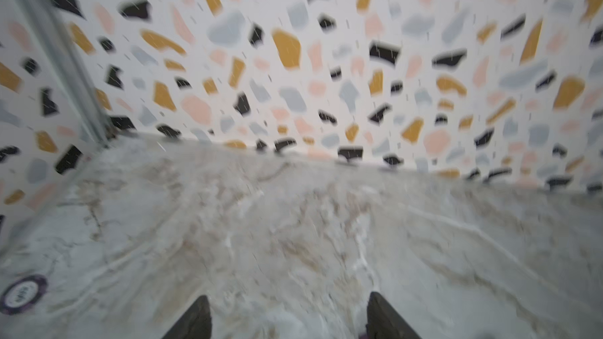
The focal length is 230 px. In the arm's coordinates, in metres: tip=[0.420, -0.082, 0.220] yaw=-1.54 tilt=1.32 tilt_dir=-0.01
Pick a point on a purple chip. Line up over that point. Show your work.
Purple chip: at (22, 294)
Where the gripper would land: below the image
Gap right in the image ≈ -0.278 m
Gap up in the image ≈ 0.075 m
Image right, in the arm's axes = (cos(yaw), sin(yaw)) = (cos(-1.54), sin(-1.54)) = (0.031, -1.000)
Image up, in the arm's axes = (-sin(yaw), cos(yaw)) = (1.000, 0.031)
Move = gap right × image right + gap up × image up = -0.278 × (0.031, -1.000) + 0.075 × (1.000, 0.031) = (0.066, 0.280) m
Goal = tip + move = (0.420, -0.082) + (0.066, 0.280) = (0.486, 0.198) m
Distance to move = √(0.066² + 0.280²) = 0.288 m
Lined up before the move (within 0.02 m)? 0.288 ≥ 0.02, so no
